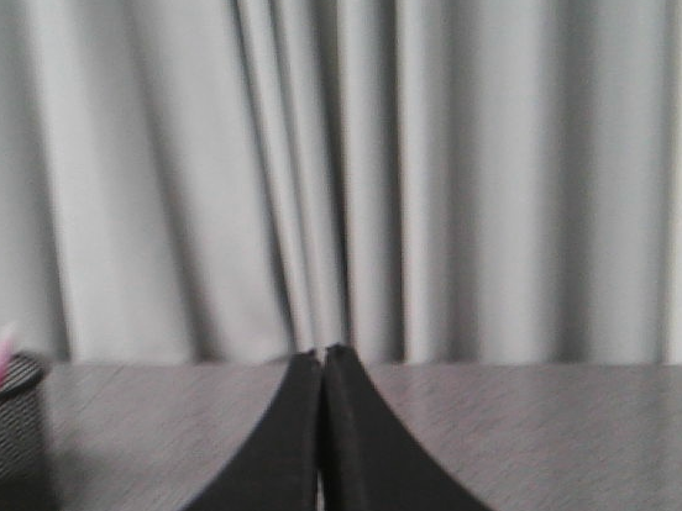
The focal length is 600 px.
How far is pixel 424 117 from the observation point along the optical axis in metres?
0.592

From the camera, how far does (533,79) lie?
59.0cm

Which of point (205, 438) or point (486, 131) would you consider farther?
point (486, 131)

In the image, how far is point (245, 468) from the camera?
0.075 meters

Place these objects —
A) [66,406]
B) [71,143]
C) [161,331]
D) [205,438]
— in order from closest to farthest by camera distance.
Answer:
[205,438]
[66,406]
[71,143]
[161,331]

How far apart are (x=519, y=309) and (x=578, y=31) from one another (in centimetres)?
28.6

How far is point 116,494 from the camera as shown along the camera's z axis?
1.375 ft

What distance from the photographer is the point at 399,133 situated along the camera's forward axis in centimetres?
61.2

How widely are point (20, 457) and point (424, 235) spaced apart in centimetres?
40.3

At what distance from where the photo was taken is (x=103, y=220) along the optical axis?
0.609m

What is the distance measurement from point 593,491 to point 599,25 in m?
0.428

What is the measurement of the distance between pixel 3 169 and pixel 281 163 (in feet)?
0.951

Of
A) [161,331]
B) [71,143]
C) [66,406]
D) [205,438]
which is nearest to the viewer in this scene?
[205,438]

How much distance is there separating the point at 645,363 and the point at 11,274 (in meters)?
0.677

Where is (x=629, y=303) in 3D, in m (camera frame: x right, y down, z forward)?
(0.300, 0.049, 0.645)

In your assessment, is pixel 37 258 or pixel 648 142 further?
pixel 37 258

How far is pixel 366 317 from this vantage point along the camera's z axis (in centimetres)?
64.4

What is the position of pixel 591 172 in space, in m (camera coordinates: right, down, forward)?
(0.256, -0.086, 0.628)

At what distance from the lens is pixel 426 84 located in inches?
23.05

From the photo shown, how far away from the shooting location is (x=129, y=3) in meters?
0.598

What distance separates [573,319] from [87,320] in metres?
0.525

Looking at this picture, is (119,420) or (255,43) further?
(255,43)

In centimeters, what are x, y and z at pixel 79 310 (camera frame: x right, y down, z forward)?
(-27.9, 5.8, 64.4)
